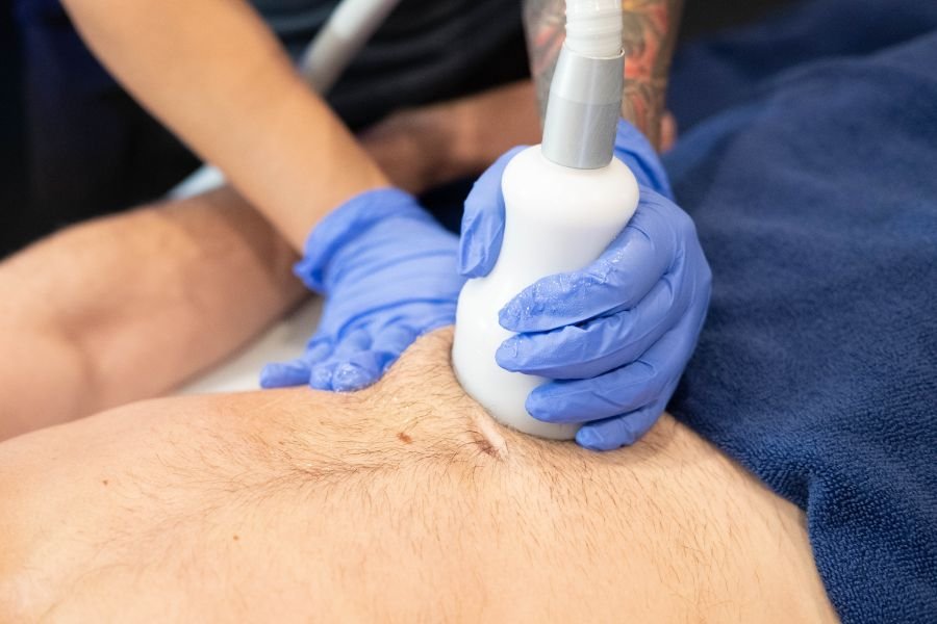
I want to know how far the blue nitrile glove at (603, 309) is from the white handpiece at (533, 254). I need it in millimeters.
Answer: approx. 42 millimetres
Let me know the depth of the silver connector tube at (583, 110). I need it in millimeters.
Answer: approx. 532 millimetres
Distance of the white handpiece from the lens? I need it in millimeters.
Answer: approx. 559 millimetres
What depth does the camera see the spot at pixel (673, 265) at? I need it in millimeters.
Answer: approx. 603 millimetres
